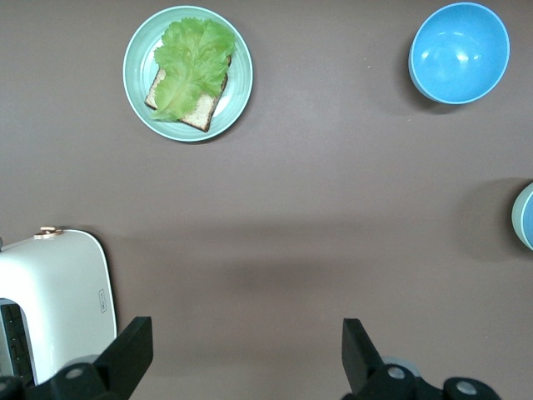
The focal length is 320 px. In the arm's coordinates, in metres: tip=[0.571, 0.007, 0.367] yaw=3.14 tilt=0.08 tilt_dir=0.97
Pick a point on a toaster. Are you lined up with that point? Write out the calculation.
Toaster: pixel (58, 321)
Going straight down, the gripper lands at: (273, 206)
Offset right in the picture ~ -0.284 m
Offset up in the picture ~ -0.127 m
Picture right, in the arm's axes = (cos(yaw), sin(yaw)) = (cos(3.14), sin(3.14)) = (-1.000, 0.002)
Picture up, in the arm's axes = (-sin(yaw), cos(yaw)) = (-0.002, -1.000)
Move = offset right * picture right + offset up * picture up = -0.284 * (-1.000, 0.002) + (-0.127) * (-0.002, -1.000) = (0.284, 0.126) m
Target = tip + move = (0.571, 0.007) + (0.284, 0.126) = (0.855, 0.133) m
Length of the move = sqrt(0.284**2 + 0.126**2) = 0.311 m
Lined up (within 0.02 m)? 0.311 >= 0.02, so no
